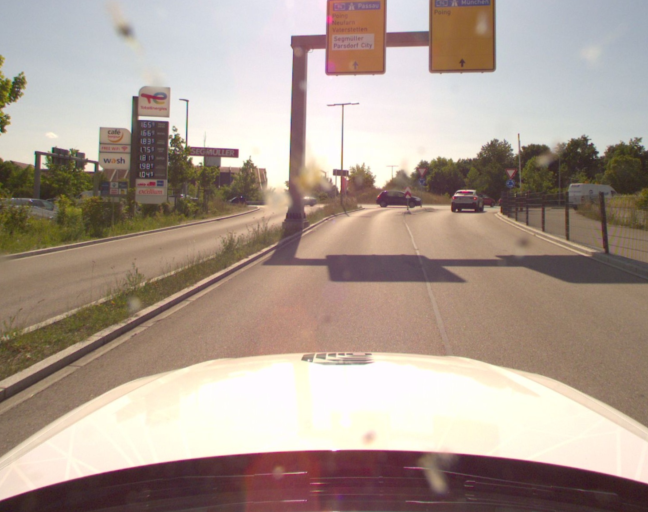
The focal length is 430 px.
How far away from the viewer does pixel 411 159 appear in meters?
27.6

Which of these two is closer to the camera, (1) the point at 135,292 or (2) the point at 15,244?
(1) the point at 135,292

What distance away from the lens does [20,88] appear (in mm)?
11248

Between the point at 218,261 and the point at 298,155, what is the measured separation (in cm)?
862

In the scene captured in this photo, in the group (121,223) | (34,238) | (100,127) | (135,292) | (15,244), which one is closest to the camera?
(135,292)

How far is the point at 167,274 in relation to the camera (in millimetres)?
7468

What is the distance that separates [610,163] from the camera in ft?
216

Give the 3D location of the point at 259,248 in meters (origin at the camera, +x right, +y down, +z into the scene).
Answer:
(-1.59, -0.21, 10.81)

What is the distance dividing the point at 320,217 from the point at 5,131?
12.9 metres

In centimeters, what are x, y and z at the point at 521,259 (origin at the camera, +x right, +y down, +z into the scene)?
(427, 5, 935)

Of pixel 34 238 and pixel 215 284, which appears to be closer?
pixel 215 284

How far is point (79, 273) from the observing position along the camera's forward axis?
7.96 meters

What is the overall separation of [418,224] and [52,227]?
13388 millimetres

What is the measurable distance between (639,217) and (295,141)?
1433cm

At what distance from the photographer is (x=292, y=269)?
8685 mm

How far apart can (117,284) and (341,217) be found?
17212 mm

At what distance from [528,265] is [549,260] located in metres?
0.87

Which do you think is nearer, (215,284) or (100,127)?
(215,284)

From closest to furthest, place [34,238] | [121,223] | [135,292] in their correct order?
[135,292]
[34,238]
[121,223]

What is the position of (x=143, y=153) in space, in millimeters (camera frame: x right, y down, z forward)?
(-8190, -4608, 19234)

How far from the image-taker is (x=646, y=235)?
1427cm

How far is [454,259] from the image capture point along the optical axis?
9460mm

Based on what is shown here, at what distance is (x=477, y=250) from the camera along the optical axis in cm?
1064
